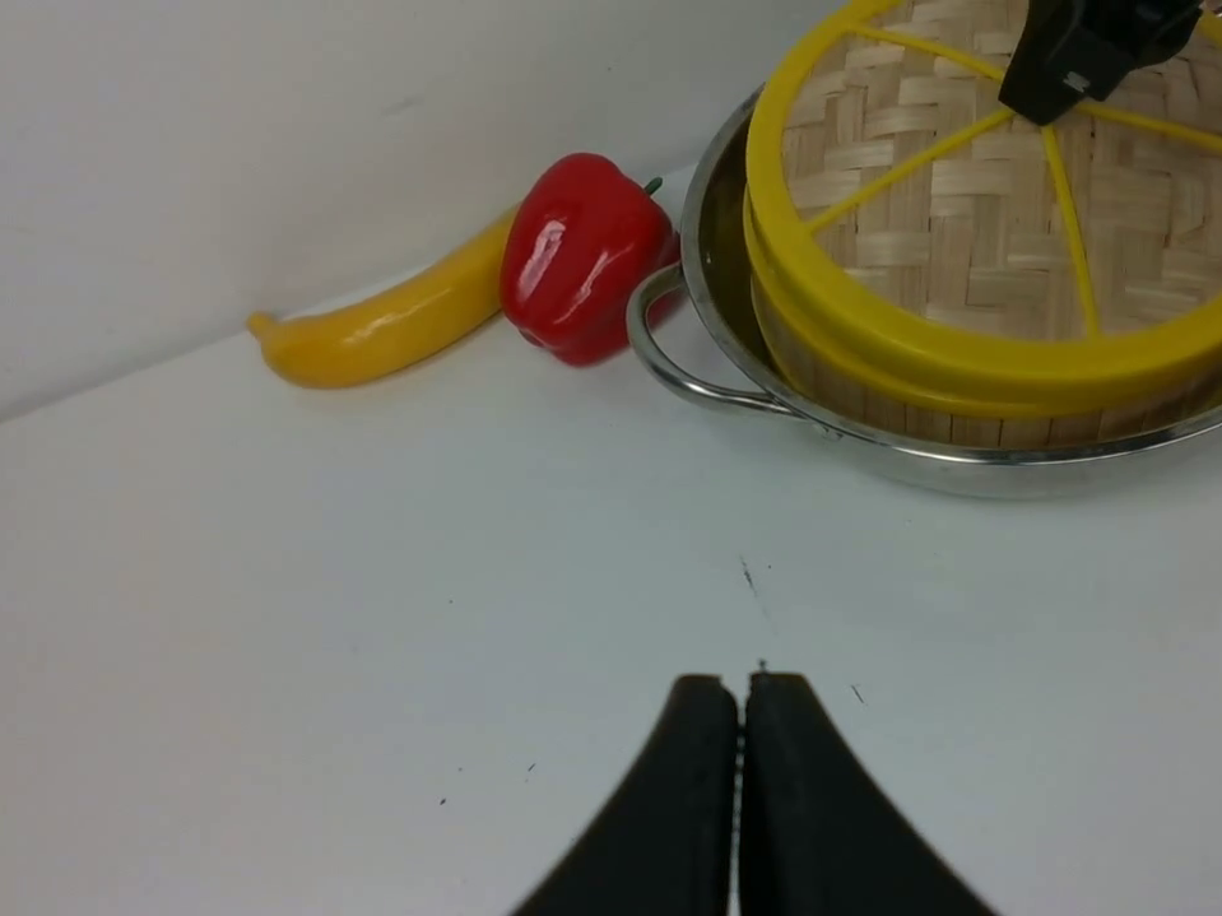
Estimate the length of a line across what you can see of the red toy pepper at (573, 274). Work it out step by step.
Actual size ≈ 8.5 cm
Opposite edges: (533, 342), (630, 180)
Apparent size = √((630 - 533)² + (342 - 180)²) = 189 px
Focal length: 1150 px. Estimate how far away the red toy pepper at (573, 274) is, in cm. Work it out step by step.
Depth = focal length × actual size / apparent size = 1150 × 8.5 / 189 = 51.7 cm
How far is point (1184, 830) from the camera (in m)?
0.384
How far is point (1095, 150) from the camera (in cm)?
43.1
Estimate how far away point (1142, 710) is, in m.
0.411
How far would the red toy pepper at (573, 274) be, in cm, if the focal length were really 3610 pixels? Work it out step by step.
Depth = focal length × actual size / apparent size = 3610 × 8.5 / 189 = 162.4 cm
